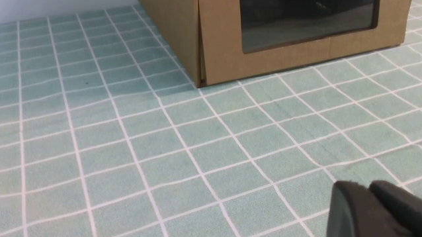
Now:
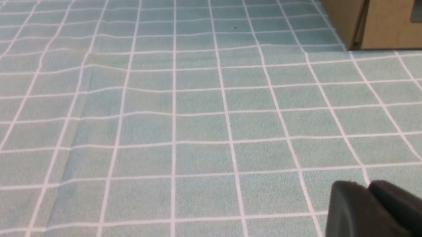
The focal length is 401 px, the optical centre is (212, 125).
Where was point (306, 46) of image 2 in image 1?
[159, 90]
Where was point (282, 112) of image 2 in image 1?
[141, 164]
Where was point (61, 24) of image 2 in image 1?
out of view
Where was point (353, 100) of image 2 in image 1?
[206, 137]
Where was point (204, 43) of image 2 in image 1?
[53, 105]
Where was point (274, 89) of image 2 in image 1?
[131, 140]
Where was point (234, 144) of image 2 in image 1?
[93, 210]
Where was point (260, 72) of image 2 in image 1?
[115, 125]
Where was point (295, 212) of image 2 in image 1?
out of view
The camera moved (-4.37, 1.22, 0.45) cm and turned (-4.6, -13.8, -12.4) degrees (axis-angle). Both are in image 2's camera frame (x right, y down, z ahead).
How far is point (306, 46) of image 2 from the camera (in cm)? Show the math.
Match in image 1: (159, 90)
Lens distortion: small
With the camera's turn undone = (159, 90) rotated by (4.6, 13.8, 12.4) degrees = (268, 57)
Shift in x = 268 - 306 = -38 px
Pixels from centre = 268 - 212 = 56 px
Depth = (focal length * move right - pixels from centre * move ahead) / shift = (401 * (-4.37) - 56 * 0.45) / (-38) = (-1752.37 - 25.2) / (-38) = -1777.57 / (-38) = 46.8 cm
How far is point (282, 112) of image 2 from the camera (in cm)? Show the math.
Match in image 1: (141, 164)
Lens distortion: small
With the camera's turn undone = (141, 164) rotated by (4.6, 13.8, 12.4) degrees = (235, 126)
Shift in x = 235 - 282 = -47 px
Pixels from centre = 235 - 212 = 23 px
Depth = (focal length * move right - pixels from centre * move ahead) / shift = (401 * (-4.37) - 23 * 0.45) / (-47) = (-1752.37 - 10.35) / (-47) = -1762.72 / (-47) = 37.5 cm
